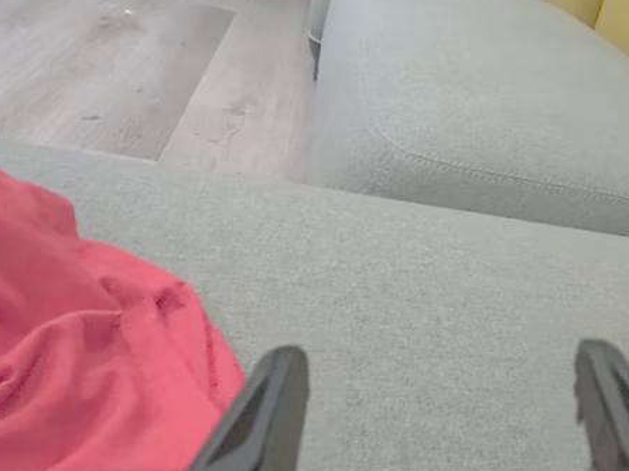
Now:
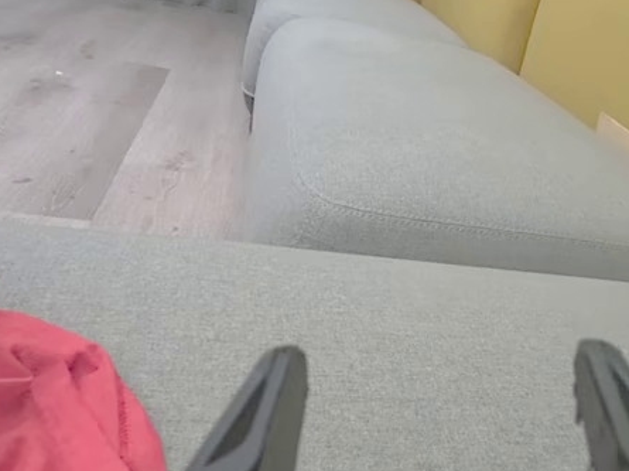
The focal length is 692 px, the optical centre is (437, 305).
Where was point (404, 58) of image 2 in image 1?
[479, 7]
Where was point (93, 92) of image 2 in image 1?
[161, 32]
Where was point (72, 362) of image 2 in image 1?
[160, 298]
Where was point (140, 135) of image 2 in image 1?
[206, 77]
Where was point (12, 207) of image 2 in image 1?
[80, 143]
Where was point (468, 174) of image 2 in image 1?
[546, 129]
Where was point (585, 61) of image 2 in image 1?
out of view
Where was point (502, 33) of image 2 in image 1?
out of view
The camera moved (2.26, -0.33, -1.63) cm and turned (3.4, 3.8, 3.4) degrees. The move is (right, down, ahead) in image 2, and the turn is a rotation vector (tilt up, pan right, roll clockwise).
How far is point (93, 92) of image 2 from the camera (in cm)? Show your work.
Same point in image 1: (161, 32)
Lens distortion: small
Without the rotation = (161, 32) rotated by (-3.4, -3.8, -3.4) degrees = (98, 89)
Shift in x = 98 - 93 = 5 px, too small to triangulate
Depth ≈ 186.2 cm
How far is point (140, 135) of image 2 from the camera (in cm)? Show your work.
Same point in image 1: (206, 77)
Lens distortion: small
Without the rotation = (206, 77) rotated by (-3.4, -3.8, -3.4) degrees = (146, 132)
Shift in x = 146 - 140 = 6 px, too small to triangulate
Depth ≈ 165.5 cm
